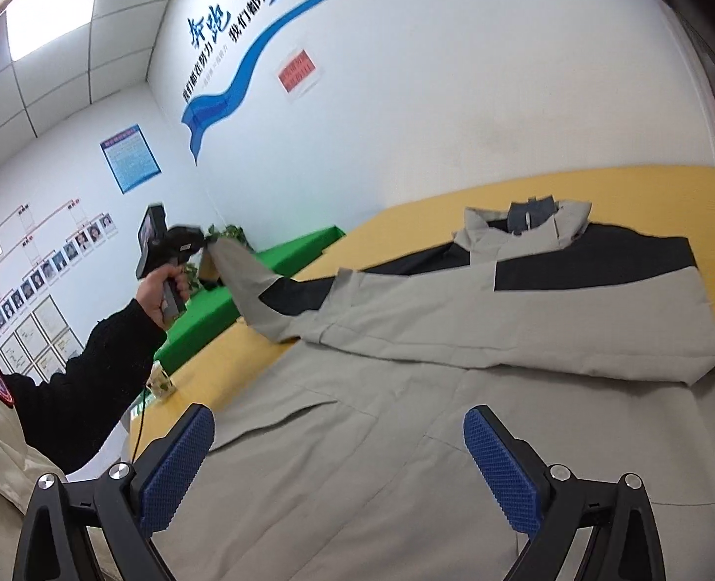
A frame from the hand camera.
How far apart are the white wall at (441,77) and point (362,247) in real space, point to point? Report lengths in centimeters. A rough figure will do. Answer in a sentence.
I'd say 64 centimetres.
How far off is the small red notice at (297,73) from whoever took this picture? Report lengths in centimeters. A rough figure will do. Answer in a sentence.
That's 108 centimetres.
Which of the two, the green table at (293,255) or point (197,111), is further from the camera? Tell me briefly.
Point (197,111), I'd say.
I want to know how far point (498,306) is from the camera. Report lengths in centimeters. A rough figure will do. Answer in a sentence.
It's roughly 31 centimetres from the lens.
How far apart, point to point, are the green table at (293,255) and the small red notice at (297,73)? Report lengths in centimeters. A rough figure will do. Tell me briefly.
About 88 centimetres.
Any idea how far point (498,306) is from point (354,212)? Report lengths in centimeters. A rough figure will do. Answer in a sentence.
I get 119 centimetres.
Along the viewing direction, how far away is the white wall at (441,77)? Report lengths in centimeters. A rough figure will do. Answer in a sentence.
It's 79 centimetres away.
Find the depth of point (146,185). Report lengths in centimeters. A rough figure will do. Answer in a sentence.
It's roughly 199 centimetres from the lens.
